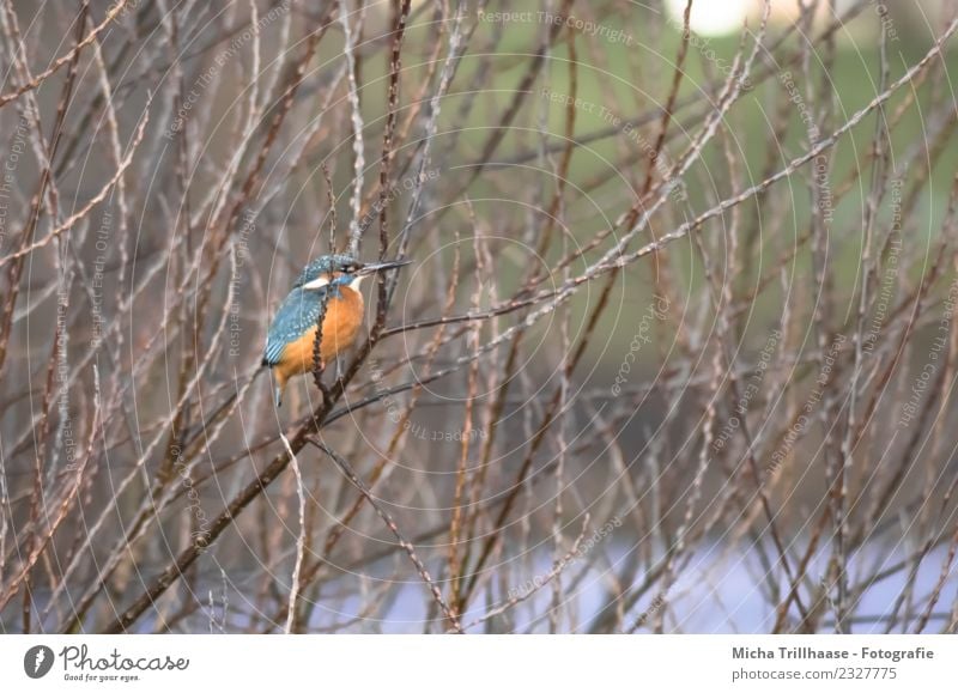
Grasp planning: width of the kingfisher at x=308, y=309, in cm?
Approx. 5.9 cm
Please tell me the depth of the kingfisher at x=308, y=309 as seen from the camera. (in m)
Approx. 1.274 m
